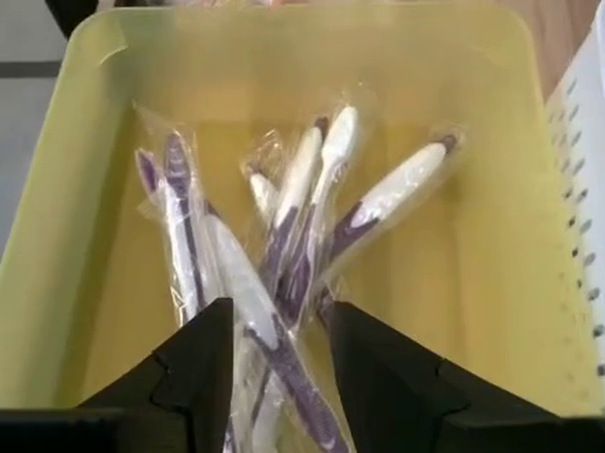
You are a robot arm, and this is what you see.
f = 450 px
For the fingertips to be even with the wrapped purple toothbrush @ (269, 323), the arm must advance 4.9 centimeters.
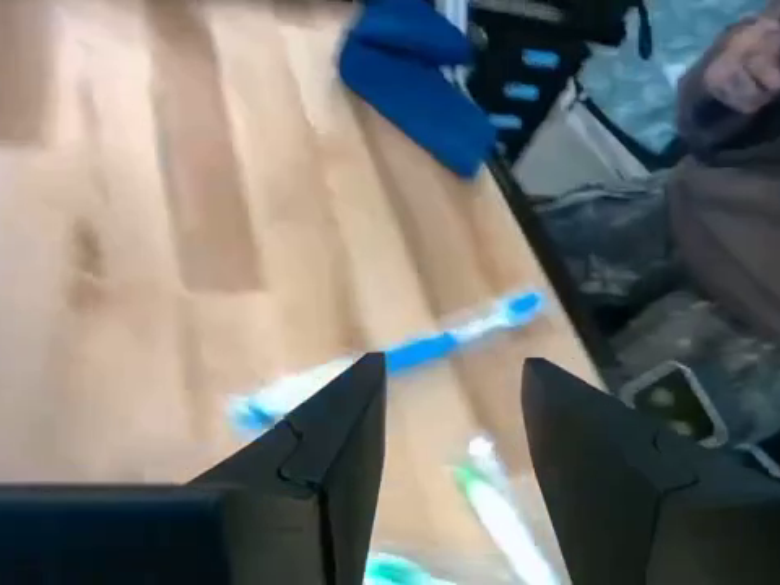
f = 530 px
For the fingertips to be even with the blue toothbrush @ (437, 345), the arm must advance 16.4 centimeters.
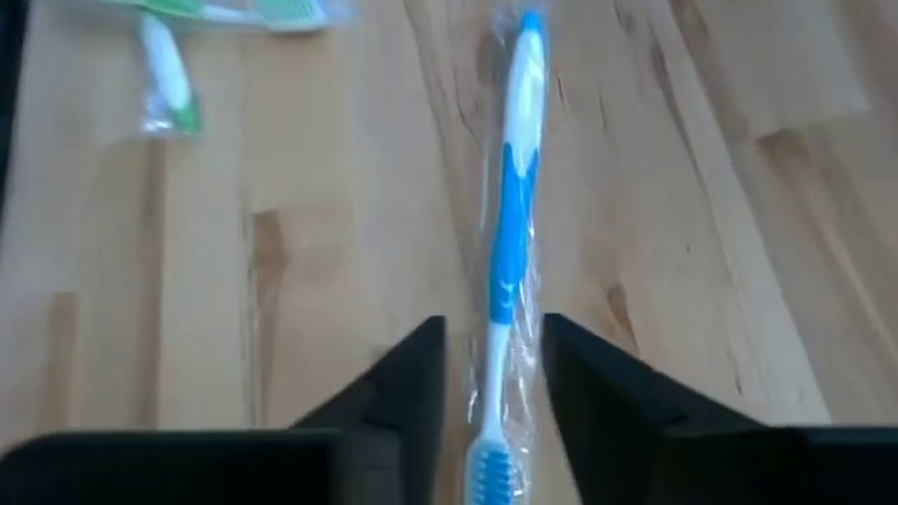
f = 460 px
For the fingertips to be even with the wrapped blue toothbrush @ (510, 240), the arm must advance 4.5 centimeters.
